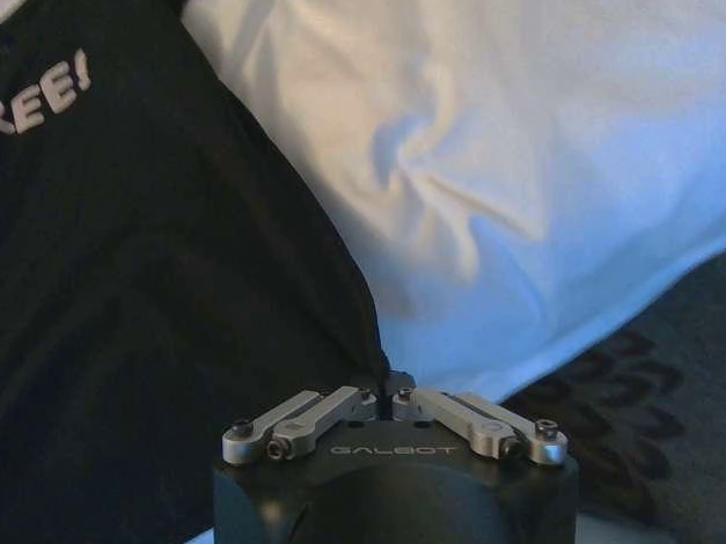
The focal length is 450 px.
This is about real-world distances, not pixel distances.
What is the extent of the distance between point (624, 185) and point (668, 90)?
0.056 m

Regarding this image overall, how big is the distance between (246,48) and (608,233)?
279 millimetres

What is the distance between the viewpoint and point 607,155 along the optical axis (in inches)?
9.75

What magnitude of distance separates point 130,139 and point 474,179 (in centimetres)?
27.0

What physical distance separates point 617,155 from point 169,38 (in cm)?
35.5

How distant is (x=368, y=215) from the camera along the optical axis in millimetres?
276

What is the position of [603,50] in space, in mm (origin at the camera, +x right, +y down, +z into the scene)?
(133, -123, 253)

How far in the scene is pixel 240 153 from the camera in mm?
321

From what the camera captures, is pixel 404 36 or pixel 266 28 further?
pixel 266 28

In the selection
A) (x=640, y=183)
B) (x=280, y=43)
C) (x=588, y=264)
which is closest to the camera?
(x=640, y=183)

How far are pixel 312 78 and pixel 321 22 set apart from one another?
0.167 feet

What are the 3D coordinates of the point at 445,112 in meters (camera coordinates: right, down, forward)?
(0.049, -0.096, 0.274)

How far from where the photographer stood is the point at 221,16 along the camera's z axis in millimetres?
364

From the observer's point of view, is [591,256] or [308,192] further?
[308,192]

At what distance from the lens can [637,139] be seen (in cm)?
24.5

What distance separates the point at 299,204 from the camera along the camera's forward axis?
304 millimetres

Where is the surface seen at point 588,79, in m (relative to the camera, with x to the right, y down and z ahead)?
(0.126, -0.107, 0.254)

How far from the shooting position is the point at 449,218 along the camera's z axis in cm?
26.5

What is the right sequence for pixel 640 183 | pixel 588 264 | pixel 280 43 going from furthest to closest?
pixel 280 43 > pixel 588 264 > pixel 640 183

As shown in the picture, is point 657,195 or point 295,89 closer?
point 657,195

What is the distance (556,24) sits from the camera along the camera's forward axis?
0.871 feet

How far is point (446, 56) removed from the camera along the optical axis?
283 mm

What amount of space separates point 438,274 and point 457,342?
0.190 feet
